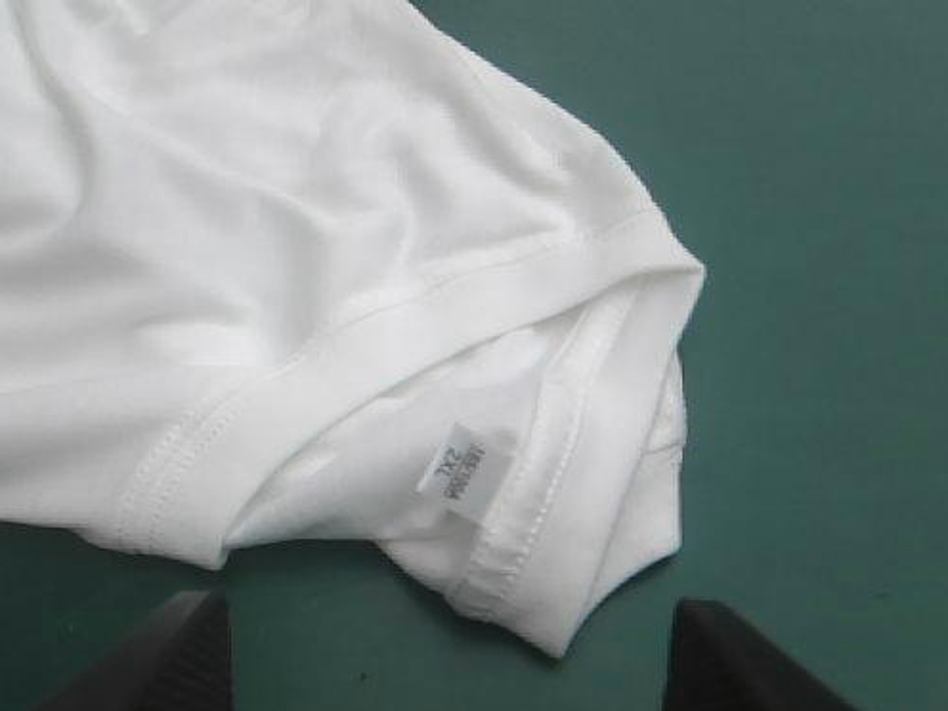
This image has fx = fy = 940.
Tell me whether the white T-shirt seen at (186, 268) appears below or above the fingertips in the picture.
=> In the picture, the white T-shirt seen at (186, 268) is above the fingertips.
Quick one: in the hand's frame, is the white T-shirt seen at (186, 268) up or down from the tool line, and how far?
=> The TCP, moving up or down in the gripper frame to center on the white T-shirt seen at (186, 268), needs to go 2.4cm up.
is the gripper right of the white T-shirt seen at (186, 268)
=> yes
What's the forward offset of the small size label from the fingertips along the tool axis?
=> Ignoring sideways offset, the small size label is ahead of the fingertips along the gripper's axis by 6.6cm.
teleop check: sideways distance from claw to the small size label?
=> The sideways correction needed to align the end effector with the small size label is 0.4cm right.
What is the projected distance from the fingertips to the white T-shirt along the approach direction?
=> Along the tool axis, the white T-shirt sits beyond the tool tip by 13.1cm.
